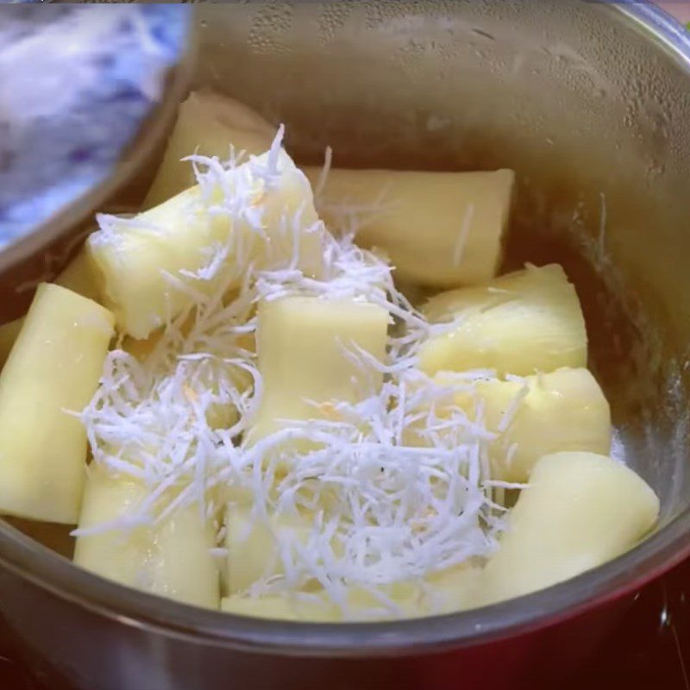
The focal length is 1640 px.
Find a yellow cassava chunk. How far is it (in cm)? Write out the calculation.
Pixel: (366, 600)
Edges: (226, 611), (474, 592)
Apparent size = √((474 - 226)² + (611 - 592)²) = 249 px
Real size ≈ 6.5 cm
Distance from the camera = focal length · real size / apparent size = 1640 · 6.5 / 249 = 42.8 cm
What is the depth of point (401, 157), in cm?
58.6
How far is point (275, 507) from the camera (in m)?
0.461
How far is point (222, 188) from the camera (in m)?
0.502
